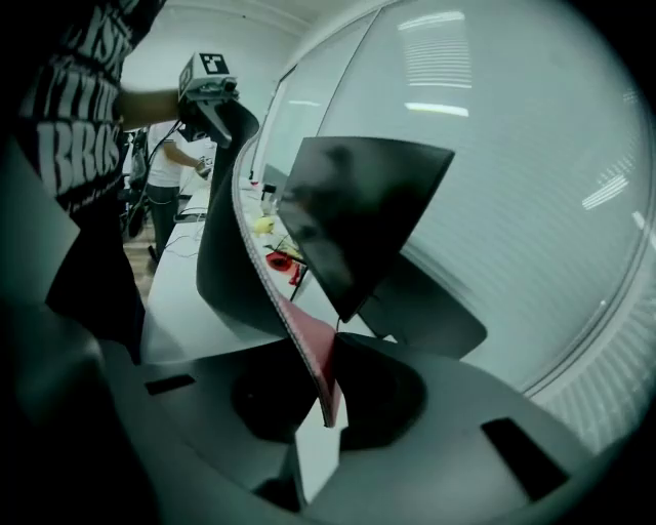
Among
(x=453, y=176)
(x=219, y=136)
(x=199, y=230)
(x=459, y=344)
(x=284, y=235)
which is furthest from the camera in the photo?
(x=284, y=235)

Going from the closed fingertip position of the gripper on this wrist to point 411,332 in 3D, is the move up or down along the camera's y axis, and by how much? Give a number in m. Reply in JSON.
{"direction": "down", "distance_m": 0.144}

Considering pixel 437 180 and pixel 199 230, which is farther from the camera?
pixel 199 230

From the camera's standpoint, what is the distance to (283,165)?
42.91 inches

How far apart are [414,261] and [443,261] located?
7.8 cm

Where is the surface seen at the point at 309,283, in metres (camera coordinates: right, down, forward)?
(-0.080, 0.093, 0.553)

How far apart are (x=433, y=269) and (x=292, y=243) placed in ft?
1.933

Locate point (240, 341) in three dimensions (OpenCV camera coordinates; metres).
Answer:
(-0.200, 0.185, 0.287)

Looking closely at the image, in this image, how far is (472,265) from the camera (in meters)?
0.291

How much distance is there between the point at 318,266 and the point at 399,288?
0.230 meters

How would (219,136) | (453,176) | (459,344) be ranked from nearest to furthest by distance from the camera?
(219,136) < (459,344) < (453,176)

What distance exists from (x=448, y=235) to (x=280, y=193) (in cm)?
104.9

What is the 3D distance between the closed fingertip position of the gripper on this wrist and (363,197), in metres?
0.275

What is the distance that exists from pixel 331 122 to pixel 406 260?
78.8 cm

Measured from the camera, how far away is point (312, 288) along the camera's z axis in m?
0.539

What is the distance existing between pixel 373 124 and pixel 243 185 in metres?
1.298

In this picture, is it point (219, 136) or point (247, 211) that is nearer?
point (219, 136)

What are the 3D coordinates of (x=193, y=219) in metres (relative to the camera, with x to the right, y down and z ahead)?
(-0.631, -0.175, 0.557)

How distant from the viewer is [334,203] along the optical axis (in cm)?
37.6

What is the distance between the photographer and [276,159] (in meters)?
1.229

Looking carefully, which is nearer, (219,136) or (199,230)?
(219,136)

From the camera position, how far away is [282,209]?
2.216ft

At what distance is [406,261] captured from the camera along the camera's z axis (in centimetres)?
38.1

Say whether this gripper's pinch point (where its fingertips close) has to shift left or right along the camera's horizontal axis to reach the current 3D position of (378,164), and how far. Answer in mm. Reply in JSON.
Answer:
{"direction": "right", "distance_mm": 101}

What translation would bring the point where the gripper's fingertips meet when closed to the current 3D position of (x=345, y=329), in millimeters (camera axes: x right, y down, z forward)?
(52, 165, 338)

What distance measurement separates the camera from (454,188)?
315 millimetres

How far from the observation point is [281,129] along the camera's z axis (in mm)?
1210
